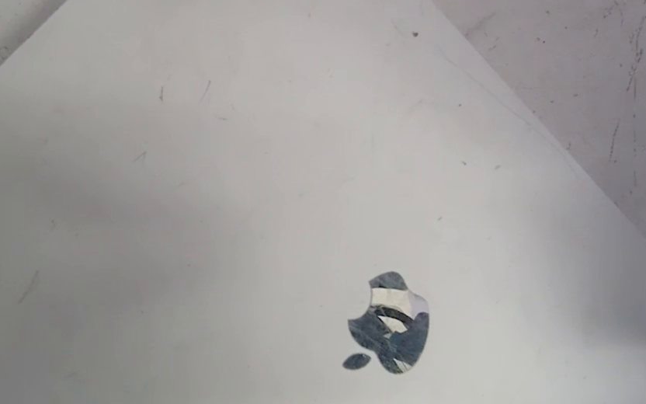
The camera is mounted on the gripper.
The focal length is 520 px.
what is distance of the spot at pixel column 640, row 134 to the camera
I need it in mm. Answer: around 291 millimetres
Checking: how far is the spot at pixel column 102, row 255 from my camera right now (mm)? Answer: around 150 millimetres
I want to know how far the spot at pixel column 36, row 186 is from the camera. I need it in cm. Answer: around 14.6 centimetres
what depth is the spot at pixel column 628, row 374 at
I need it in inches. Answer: around 9.7 inches
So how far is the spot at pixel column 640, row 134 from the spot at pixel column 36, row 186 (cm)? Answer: around 27.7 centimetres
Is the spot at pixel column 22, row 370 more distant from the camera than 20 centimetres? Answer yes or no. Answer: no
